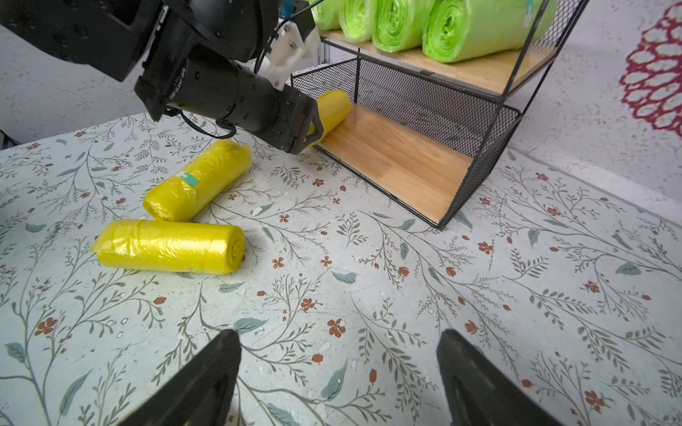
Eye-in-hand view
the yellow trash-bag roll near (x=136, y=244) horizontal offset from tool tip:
0.20 m left
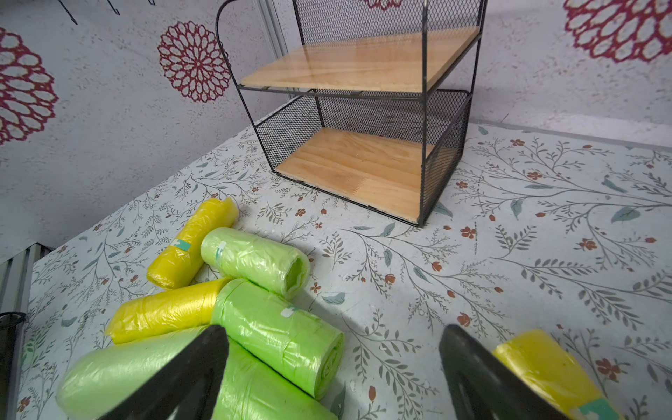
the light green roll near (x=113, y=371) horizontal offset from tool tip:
0.21 m left
